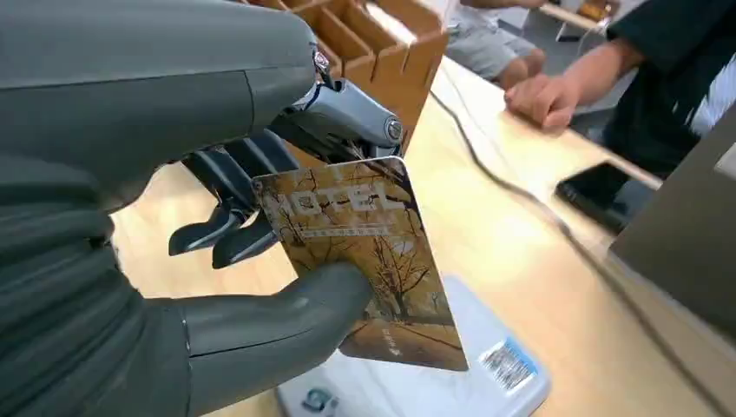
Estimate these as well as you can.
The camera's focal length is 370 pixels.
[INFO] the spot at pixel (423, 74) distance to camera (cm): 27.0
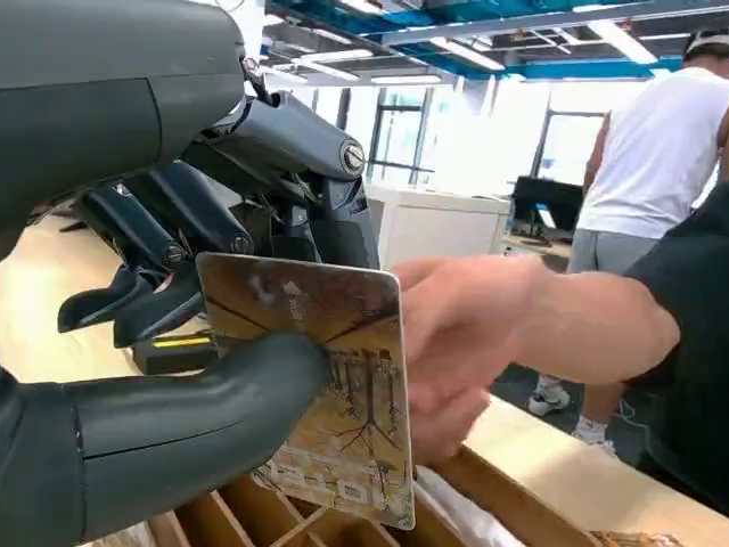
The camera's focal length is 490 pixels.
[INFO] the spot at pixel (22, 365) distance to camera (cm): 50.6
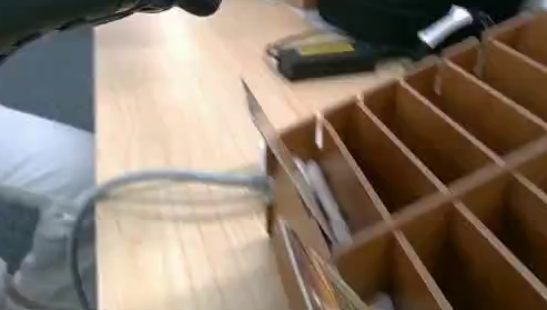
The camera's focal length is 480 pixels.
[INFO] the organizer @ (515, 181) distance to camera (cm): 17.3
